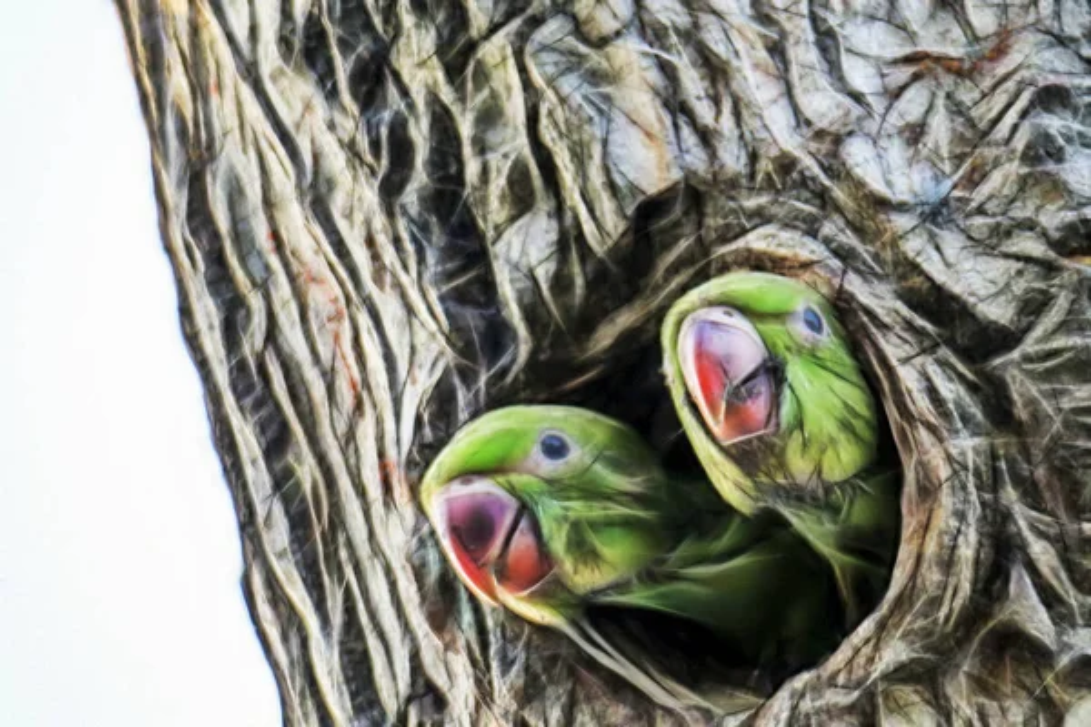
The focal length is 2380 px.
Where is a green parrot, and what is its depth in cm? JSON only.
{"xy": [620, 547], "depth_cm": 42.8}
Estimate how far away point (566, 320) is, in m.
0.44
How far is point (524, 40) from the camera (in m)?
0.45
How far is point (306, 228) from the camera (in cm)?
46.5
